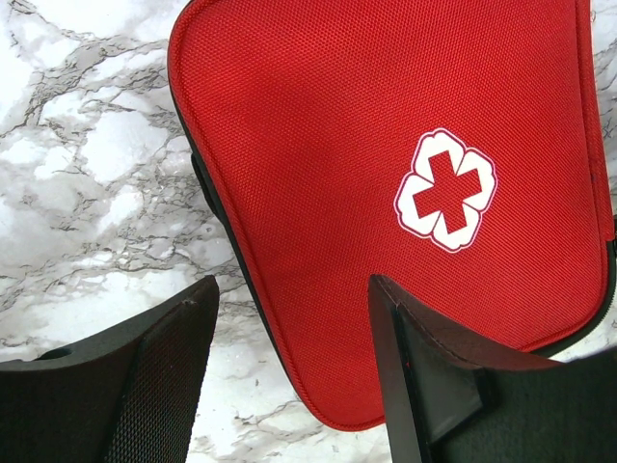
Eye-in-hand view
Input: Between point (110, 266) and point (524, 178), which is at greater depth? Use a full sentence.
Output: Of point (110, 266) and point (524, 178), the one sitting further away is point (110, 266).
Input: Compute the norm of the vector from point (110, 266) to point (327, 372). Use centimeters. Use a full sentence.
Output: Point (327, 372) lies at a distance from point (110, 266) of about 17.4cm.
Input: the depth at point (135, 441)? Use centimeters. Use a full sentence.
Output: The distance between the lens and point (135, 441) is 7.8cm.
